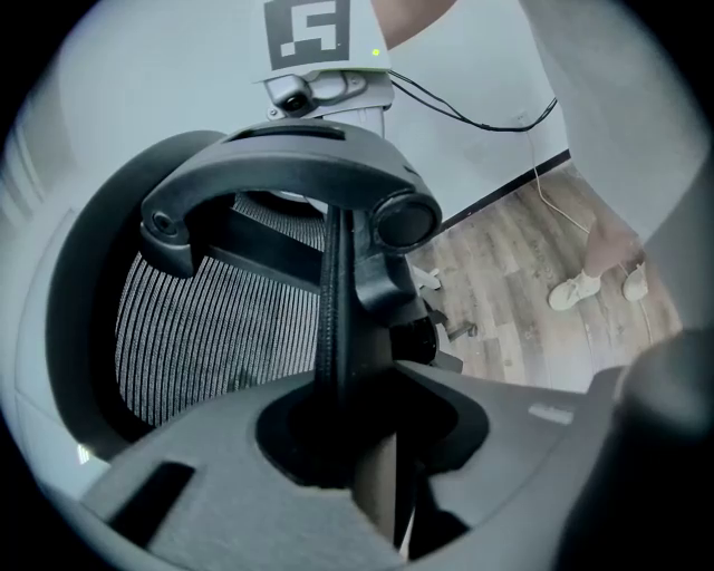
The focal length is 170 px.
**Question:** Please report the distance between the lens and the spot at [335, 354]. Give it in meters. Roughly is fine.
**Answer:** 0.07m

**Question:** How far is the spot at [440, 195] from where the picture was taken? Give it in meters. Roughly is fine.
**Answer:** 0.90m

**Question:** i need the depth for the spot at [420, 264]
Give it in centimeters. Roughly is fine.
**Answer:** 124cm

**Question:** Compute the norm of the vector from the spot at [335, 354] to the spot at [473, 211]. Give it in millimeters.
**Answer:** 1288mm

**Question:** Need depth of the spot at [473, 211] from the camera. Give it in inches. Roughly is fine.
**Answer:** 38in

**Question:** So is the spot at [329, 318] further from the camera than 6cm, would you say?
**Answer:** yes

